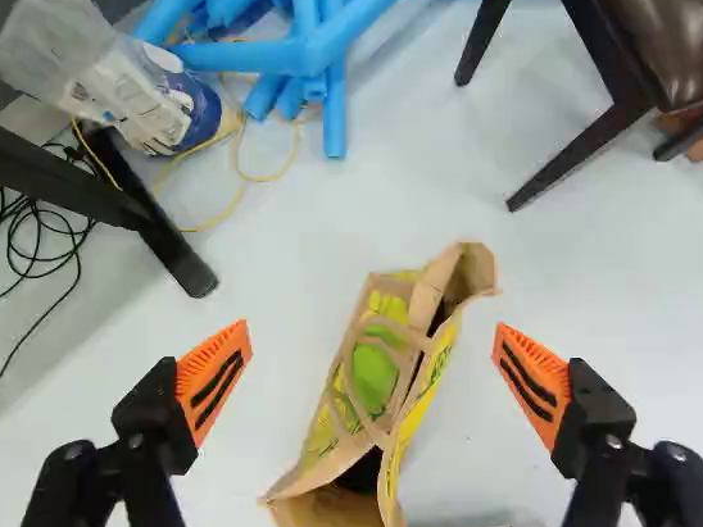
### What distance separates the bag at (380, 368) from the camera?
approximately 57.4 centimetres

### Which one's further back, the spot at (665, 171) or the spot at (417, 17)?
the spot at (417, 17)

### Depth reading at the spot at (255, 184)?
approximately 82.2 centimetres

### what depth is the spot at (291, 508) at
approximately 41.0 centimetres

